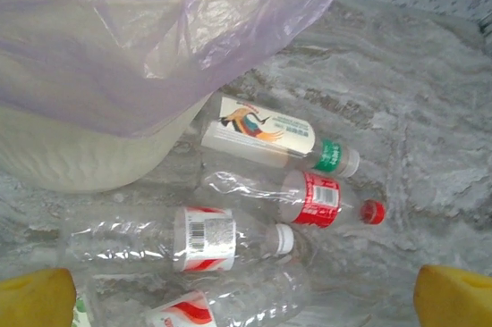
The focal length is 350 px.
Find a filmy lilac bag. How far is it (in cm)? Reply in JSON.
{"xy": [171, 39], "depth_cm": 11.0}
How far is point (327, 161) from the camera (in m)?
0.428
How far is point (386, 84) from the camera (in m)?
0.583
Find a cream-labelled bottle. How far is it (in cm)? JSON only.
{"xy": [261, 132], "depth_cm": 38.5}
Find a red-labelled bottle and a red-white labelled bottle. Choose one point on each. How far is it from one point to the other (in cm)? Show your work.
Red-labelled bottle: at (309, 199), depth ≈ 38.2 cm
Red-white labelled bottle: at (201, 239), depth ≈ 32.2 cm
Gap in the image plane ≈ 11.4 cm
Depth gap = 38.2 - 32.2 = 6.0 cm
Straight-line distance = √(gap in the image plane² + depth gap²) = √(11.4² + 6.0²) = 12.9 cm
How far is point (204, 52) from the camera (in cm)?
12.0
